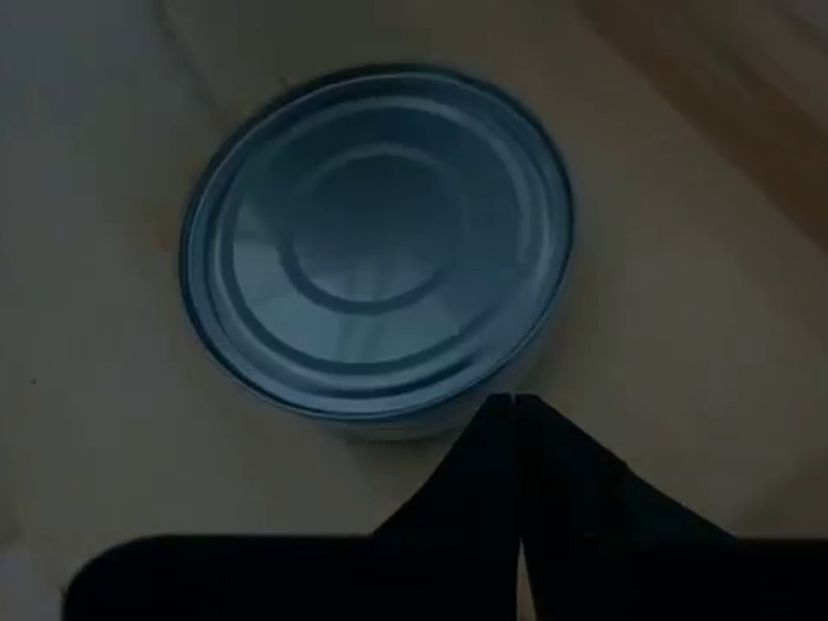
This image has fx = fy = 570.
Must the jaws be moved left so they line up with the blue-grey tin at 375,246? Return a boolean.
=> True
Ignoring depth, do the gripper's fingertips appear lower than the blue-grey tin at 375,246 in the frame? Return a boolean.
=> True
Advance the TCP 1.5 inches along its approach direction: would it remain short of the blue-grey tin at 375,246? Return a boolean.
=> False
